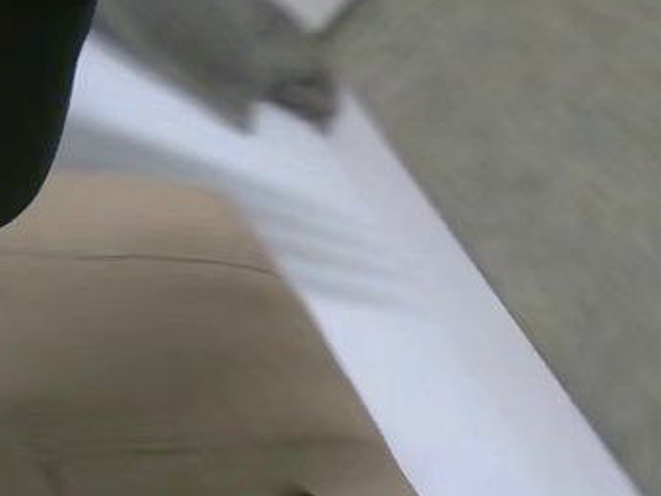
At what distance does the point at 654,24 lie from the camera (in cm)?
69.0

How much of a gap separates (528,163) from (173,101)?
0.382 meters

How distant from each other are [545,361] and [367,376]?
12.64 inches

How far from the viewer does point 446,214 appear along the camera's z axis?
803 millimetres

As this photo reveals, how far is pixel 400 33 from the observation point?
0.894m

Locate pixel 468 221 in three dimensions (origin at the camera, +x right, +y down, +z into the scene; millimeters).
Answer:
(144, -27, 787)

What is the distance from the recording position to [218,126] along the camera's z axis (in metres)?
0.544

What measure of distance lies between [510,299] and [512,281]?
17 millimetres

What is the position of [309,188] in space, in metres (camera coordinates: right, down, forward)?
(-0.015, -0.045, 0.583)

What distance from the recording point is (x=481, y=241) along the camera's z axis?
773mm

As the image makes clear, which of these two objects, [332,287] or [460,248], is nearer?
[332,287]

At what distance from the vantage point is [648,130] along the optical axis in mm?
678

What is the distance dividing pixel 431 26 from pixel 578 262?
338 mm

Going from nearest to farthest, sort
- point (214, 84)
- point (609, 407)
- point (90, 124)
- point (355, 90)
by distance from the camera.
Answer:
1. point (90, 124)
2. point (214, 84)
3. point (609, 407)
4. point (355, 90)

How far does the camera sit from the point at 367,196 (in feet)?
2.214

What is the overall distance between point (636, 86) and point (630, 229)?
14.1 centimetres

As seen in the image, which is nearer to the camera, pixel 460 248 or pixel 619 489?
pixel 619 489

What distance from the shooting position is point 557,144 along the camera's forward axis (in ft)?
2.414

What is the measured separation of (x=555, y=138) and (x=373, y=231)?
0.245 m

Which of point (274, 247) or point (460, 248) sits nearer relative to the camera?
point (274, 247)

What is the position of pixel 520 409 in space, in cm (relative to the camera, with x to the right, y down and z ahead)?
(14.2, 12.1, 56.8)

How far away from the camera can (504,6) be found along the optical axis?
80.4 cm

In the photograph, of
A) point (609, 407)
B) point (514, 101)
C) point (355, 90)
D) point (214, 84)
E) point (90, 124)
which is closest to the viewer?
point (90, 124)
